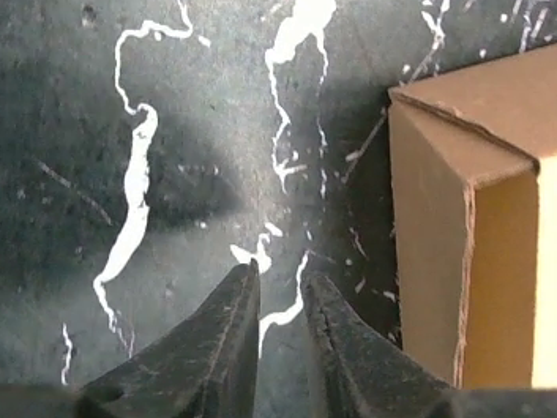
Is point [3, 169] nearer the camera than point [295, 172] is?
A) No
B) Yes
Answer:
B)
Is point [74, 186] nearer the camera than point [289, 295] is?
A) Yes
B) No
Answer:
A)
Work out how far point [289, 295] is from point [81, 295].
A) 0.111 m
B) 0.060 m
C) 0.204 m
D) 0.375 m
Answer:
B)
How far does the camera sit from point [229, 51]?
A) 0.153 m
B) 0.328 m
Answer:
A)
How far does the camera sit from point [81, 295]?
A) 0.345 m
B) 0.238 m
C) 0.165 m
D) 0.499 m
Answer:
C)
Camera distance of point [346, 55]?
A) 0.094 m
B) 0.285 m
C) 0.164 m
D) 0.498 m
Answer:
C)
